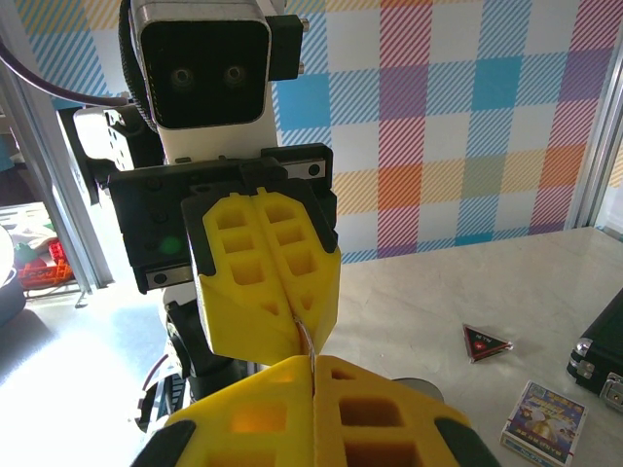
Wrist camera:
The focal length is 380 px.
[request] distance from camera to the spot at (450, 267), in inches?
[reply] 27.4 inches
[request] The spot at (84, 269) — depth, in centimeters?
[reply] 69.1 centimeters
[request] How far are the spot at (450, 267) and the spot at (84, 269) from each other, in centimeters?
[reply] 66.7 centimeters
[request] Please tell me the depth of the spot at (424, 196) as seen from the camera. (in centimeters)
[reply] 75.9 centimeters
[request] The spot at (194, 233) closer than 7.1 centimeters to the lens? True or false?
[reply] false
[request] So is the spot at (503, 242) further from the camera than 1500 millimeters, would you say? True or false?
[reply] false
